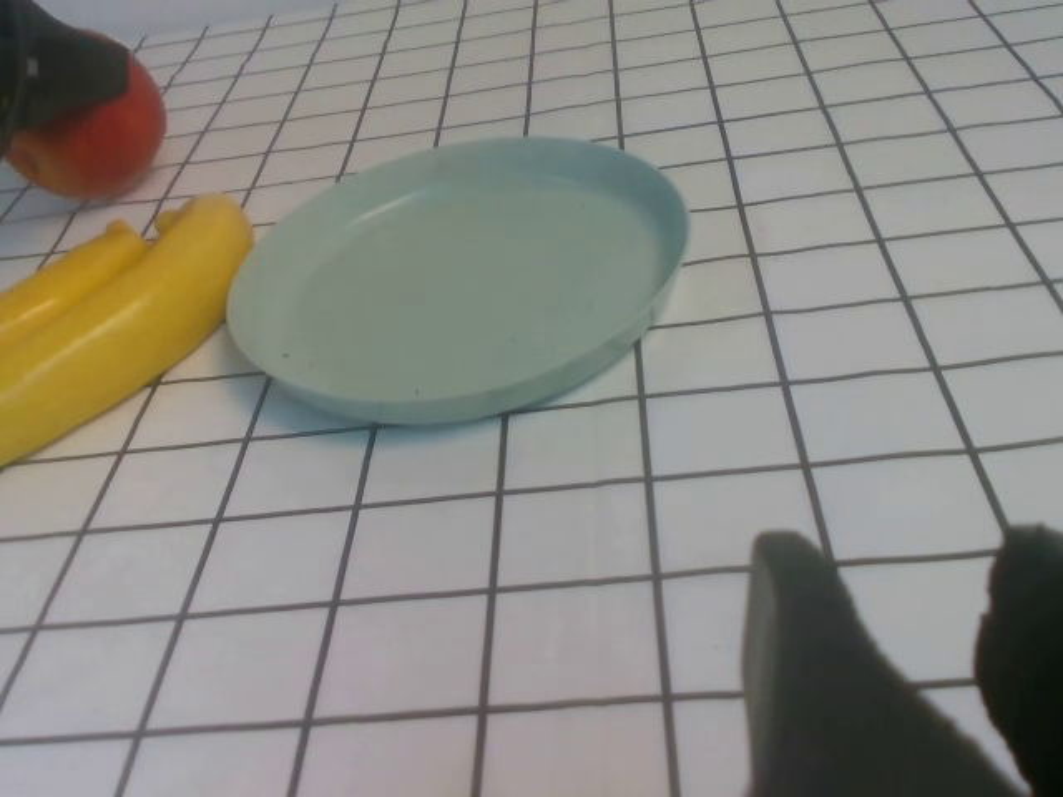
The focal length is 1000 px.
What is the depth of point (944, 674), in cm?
25.7
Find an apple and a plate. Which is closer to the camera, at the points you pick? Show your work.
Apple: pixel (93, 153), depth ~ 50.4 cm
Plate: pixel (462, 281), depth ~ 43.4 cm
Comparison: 43.4 < 50.4
Answer: plate
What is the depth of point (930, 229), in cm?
41.0
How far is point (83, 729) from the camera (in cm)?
29.3
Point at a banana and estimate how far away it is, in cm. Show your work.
Position in the image: (135, 327)
Edges: (86, 298), (155, 376)
Apparent span = sqrt((155 - 86)**2 + (376 - 298)**2) = 104 px
True span ~ 4.0 cm
Distance = focal length * true span / apparent span = 1000 * 4.0 / 104 = 38.5 cm
